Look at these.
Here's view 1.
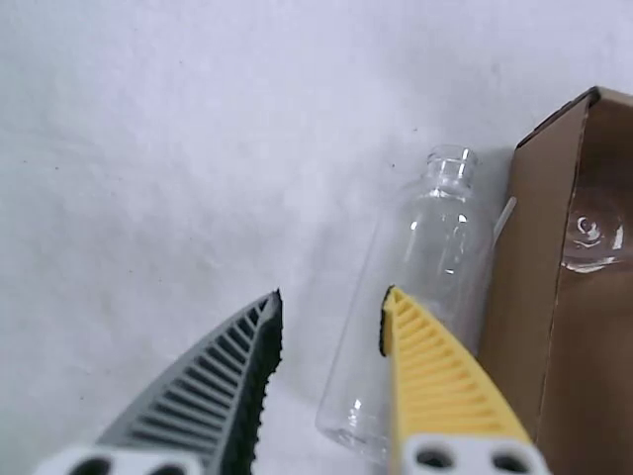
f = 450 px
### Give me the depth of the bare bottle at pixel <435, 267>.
186 mm from the camera.

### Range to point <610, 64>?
Depth: 221 mm.

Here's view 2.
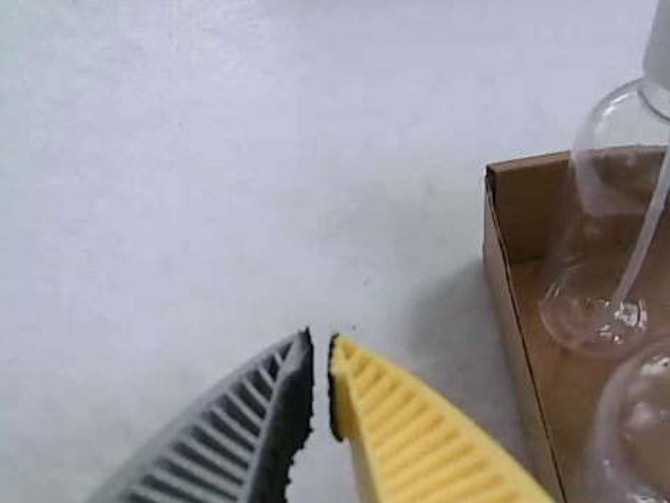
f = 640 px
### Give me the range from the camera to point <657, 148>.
Depth: 149 mm.

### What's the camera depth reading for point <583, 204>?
175 mm or so.

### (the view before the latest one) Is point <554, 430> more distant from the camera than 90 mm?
Yes.

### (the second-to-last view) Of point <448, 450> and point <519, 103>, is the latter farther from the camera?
Yes.

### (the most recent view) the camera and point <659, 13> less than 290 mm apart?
Yes.

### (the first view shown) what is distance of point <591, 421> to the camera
Somewhere near 180 mm.

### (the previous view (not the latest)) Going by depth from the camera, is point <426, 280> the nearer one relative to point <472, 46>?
Yes.

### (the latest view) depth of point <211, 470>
That's 96 mm.

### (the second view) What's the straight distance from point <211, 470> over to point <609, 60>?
Somewhere around 285 mm.

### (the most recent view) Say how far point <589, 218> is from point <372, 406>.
Looks like 98 mm.

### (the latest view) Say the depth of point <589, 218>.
The camera is 180 mm from point <589, 218>.

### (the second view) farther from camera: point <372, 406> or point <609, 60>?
Point <609, 60> lies farther out.

